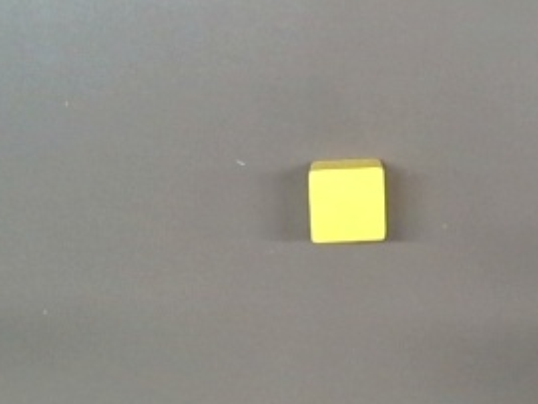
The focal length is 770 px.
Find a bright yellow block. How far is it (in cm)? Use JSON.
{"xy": [347, 188], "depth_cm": 51.0}
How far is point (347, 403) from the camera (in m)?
0.587
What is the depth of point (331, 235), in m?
0.515
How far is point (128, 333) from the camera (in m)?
0.581
